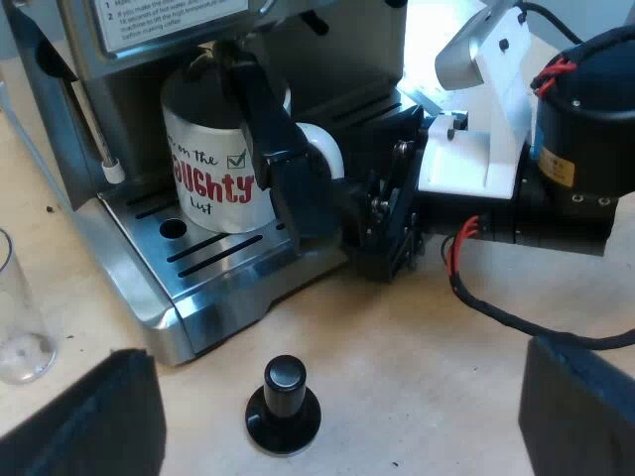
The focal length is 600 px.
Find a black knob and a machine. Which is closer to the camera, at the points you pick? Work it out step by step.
Black knob: pixel (283, 416), depth ≈ 37.4 cm
Machine: pixel (89, 63), depth ≈ 25.1 cm
Compare the depths: 25.1 < 37.4
Answer: machine
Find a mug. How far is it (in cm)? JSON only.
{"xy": [221, 197], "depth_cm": 39.6}
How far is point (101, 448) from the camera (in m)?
0.09
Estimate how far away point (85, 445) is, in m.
0.09
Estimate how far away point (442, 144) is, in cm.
35.2
